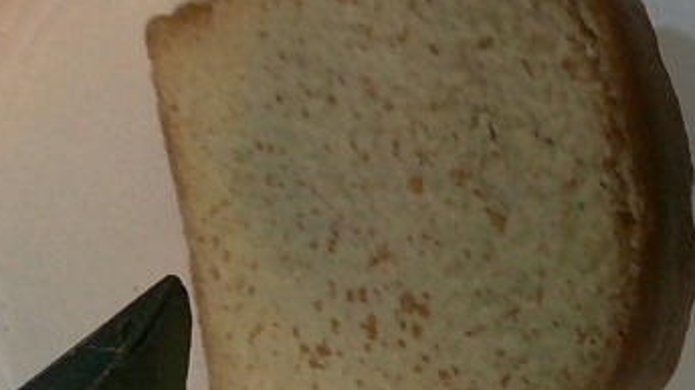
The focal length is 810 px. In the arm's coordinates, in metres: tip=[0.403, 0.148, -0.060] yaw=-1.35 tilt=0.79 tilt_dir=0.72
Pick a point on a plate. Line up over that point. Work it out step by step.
Plate: pixel (17, 201)
Where the gripper would land: (575, 301)
Offset right in the image ≈ -0.204 m
Offset up in the image ≈ 0.021 m
Image right, in the arm's axes = (cos(yaw), sin(yaw)) = (cos(-1.35), sin(-1.35)) = (0.219, -0.976)
Image up, in the arm's axes = (-sin(yaw), cos(yaw)) = (0.976, 0.219)
Move = offset right · image right + offset up · image up = -0.204 · (0.219, -0.976) + 0.021 · (0.976, 0.219) = (-0.024, 0.204) m
Target = tip + move = (0.403, 0.148) + (-0.024, 0.204) = (0.379, 0.352) m
Length of the move = √((-0.024)² + 0.204²) = 0.205 m
Already lined up (within 0.02 m)? 0.205 ≥ 0.02, so no
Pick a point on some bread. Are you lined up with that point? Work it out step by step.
Bread: pixel (421, 120)
Where the gripper would land: (575, 301)
Offset right in the image ≈ -0.030 m
Offset up in the image ≈ 0.030 m
Image right, in the arm's axes = (cos(yaw), sin(yaw)) = (cos(-1.35), sin(-1.35)) = (0.219, -0.976)
Image up, in the arm's axes = (-sin(yaw), cos(yaw)) = (0.976, 0.219)
Move = offset right · image right + offset up · image up = -0.030 · (0.219, -0.976) + 0.030 · (0.976, 0.219) = (0.023, 0.036) m
Target = tip + move = (0.403, 0.148) + (0.023, 0.036) = (0.426, 0.184) m
Length of the move = √(0.023² + 0.036²) = 0.043 m
Lined up (within 0.02 m)? 0.043 ≥ 0.02, so no
